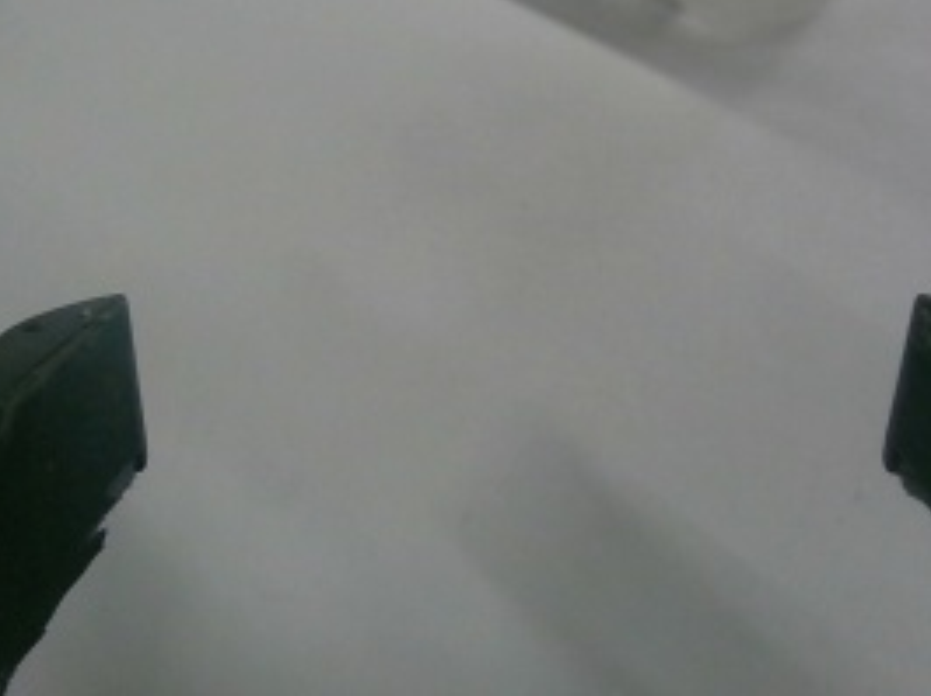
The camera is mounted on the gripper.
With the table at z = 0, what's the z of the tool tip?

I'd estimate 47 mm.

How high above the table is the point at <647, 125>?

Its height is 0 mm.

